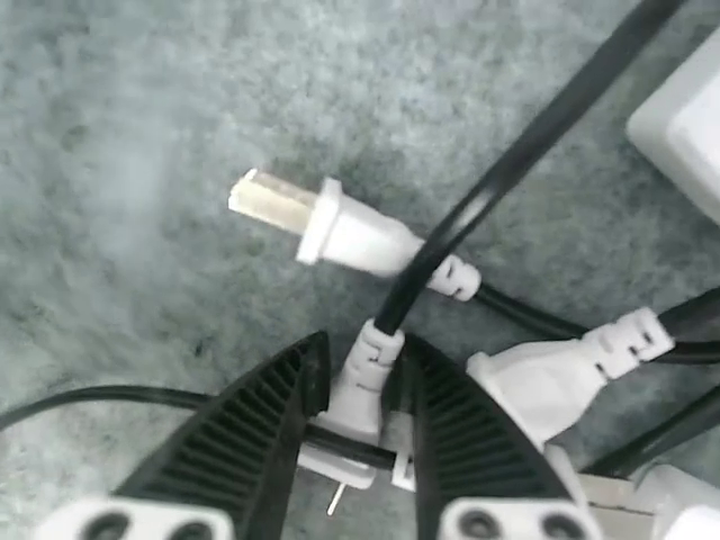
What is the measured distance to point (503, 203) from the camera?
0.356ft

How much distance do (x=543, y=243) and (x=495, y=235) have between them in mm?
10

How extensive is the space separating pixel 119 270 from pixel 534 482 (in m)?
0.104

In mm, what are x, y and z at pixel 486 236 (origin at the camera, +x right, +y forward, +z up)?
(25, 111, 7)

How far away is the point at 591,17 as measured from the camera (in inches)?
3.84

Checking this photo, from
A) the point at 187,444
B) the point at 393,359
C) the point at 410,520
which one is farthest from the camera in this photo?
the point at 410,520

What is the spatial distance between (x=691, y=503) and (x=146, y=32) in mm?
153

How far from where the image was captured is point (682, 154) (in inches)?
3.35

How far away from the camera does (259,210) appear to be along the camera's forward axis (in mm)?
97

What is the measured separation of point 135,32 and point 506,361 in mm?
108

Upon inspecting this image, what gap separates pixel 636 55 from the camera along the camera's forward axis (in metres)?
0.095

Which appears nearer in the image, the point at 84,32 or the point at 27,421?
the point at 84,32

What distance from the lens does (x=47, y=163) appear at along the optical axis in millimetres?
120

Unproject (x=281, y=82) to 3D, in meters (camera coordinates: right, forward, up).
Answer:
(-0.019, 0.108, 0.040)

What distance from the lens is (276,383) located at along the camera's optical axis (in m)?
0.108

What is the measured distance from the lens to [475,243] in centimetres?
11.1

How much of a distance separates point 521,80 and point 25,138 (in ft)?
0.371

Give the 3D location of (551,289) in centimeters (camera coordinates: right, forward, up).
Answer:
(4.0, 11.2, -0.4)

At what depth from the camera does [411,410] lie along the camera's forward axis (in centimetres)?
10.7

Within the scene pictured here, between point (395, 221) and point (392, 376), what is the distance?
3.9 cm

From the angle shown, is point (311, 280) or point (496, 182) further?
point (311, 280)

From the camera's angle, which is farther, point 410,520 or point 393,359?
point 410,520

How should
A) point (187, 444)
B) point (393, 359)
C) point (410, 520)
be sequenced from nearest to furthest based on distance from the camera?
1. point (187, 444)
2. point (393, 359)
3. point (410, 520)
